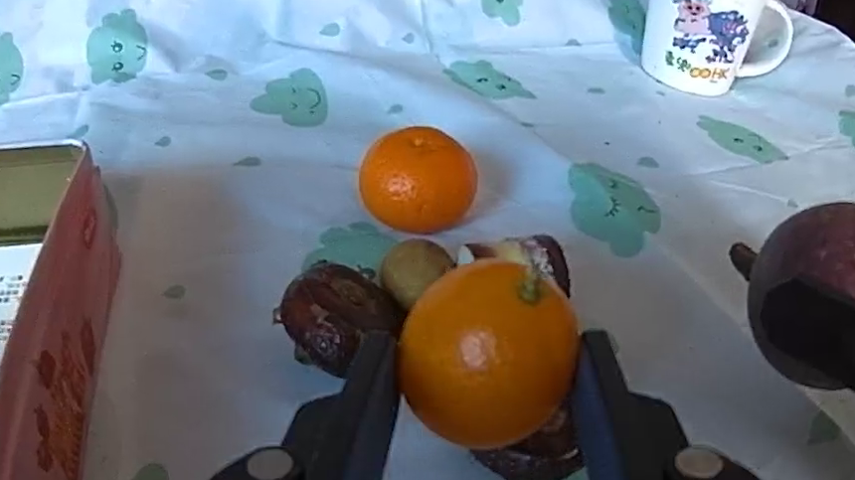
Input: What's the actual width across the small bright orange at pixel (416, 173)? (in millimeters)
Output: 46 millimeters.
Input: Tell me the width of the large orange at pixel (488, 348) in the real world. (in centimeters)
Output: 3.3 centimeters.
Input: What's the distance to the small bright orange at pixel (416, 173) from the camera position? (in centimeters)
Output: 23.2 centimeters.
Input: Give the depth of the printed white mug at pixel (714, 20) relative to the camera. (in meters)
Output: 0.397 meters.
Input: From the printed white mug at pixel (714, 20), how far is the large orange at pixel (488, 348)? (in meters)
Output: 0.366 meters.
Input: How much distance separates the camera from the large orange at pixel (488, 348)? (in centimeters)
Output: 10.5 centimeters.
